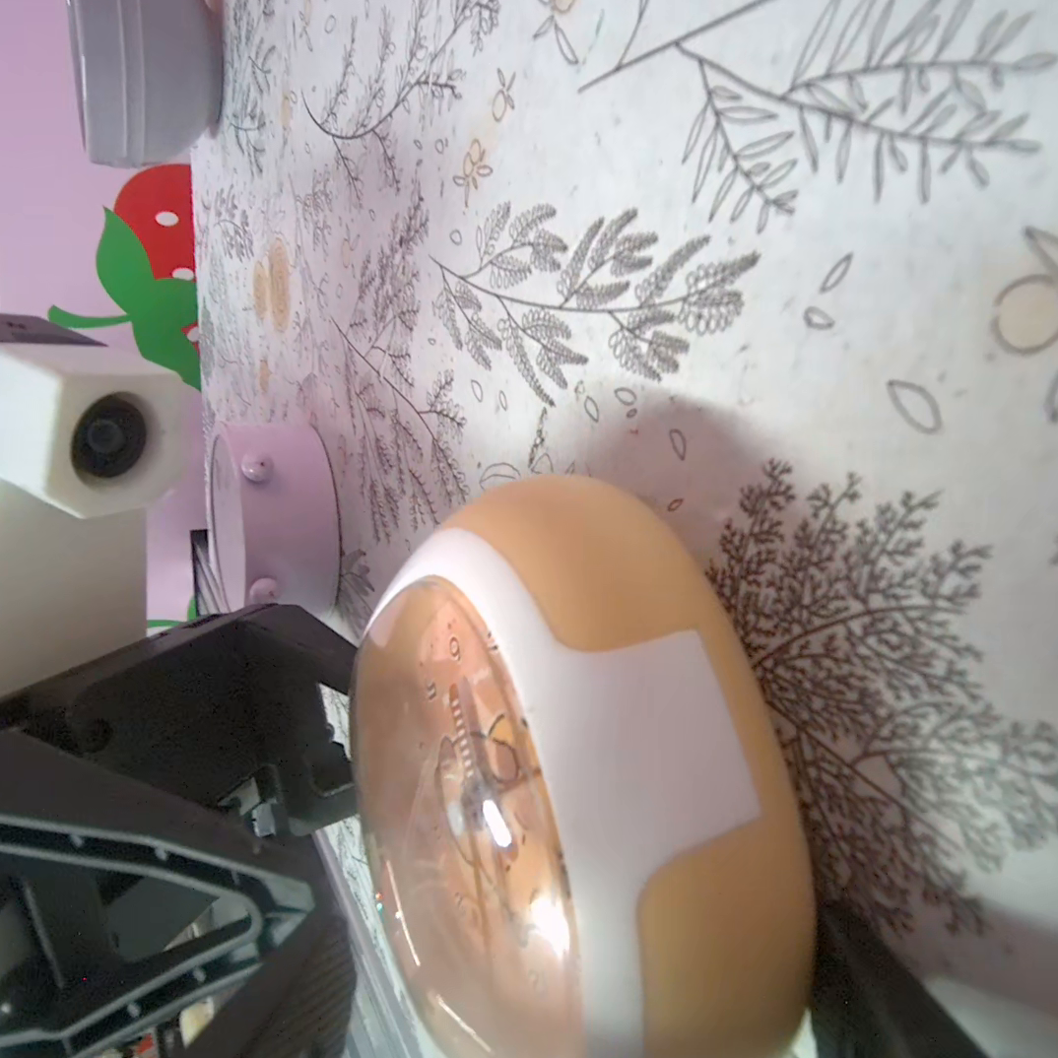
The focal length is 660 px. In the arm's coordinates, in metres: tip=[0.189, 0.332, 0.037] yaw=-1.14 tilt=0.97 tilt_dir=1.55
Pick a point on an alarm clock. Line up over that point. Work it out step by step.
Alarm clock: at (581, 816)
Where the gripper would land: (724, 881)
Error right in the image ≈ 0.012 m (measured in the arm's xy plane; from this camera angle, the point appears left of the landing spot)
Error up in the image ≈ 0.025 m
Image right, in the arm's axes = (cos(yaw), sin(yaw)) = (cos(-1.14), sin(-1.14)) = (0.418, -0.909)
Image up, in the arm's axes = (-sin(yaw), cos(yaw)) = (0.909, 0.418)
Move = error right * image right + error up * image up = 0.012 * (0.418, -0.909) + 0.025 * (0.909, 0.418) = (0.028, 0.000) m
New position = tip + move = (0.189, 0.332) + (0.028, 0.000) = (0.217, 0.332) m
Distance to move = sqrt(0.028^2 + 0.000^2) = 0.028 m
Lined up to begin with (within 0.02 m)? 0.028 >= 0.02, so no
